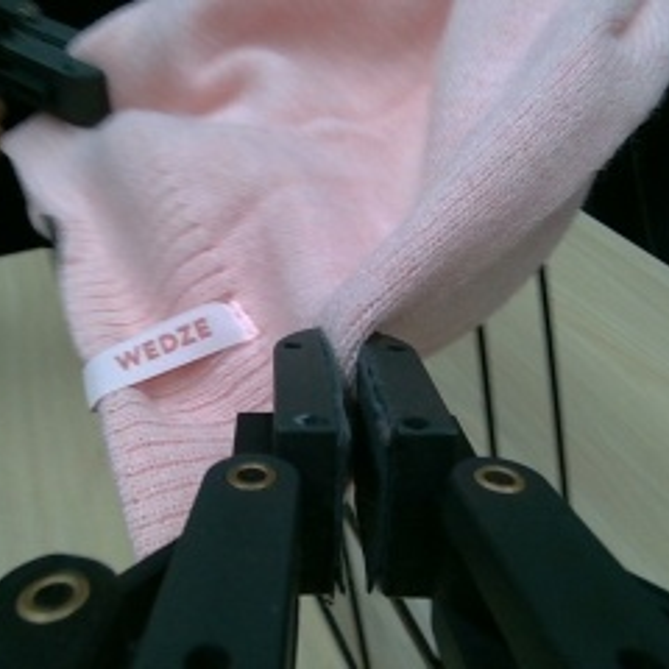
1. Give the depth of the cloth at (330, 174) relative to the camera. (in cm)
From where the picture was taken, the cloth at (330, 174) is about 17.0 centimeters away.
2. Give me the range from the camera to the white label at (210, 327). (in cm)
From the viewpoint of this photo, the white label at (210, 327) is 15.1 centimeters away.
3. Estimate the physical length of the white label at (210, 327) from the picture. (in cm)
The real-world length of the white label at (210, 327) comes to approximately 4.4 centimeters.
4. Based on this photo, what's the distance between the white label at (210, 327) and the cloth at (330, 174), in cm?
Straight-line distance, the white label at (210, 327) to the cloth at (330, 174): 5.7 centimeters.
